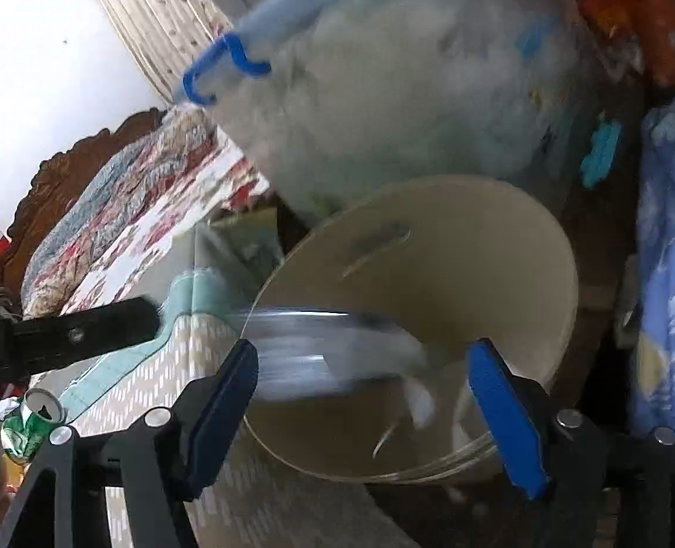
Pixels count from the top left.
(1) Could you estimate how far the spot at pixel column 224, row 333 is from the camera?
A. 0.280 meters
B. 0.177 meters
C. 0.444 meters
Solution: A.
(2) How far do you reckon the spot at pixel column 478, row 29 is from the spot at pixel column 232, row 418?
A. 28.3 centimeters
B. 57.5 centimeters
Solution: A.
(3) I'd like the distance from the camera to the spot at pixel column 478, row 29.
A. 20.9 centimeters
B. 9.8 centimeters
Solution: A.
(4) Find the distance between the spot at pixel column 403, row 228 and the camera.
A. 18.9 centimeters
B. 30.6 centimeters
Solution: B.
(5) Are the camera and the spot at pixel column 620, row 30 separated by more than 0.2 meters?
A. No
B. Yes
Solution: B.
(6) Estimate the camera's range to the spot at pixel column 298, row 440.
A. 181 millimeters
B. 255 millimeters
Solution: A.
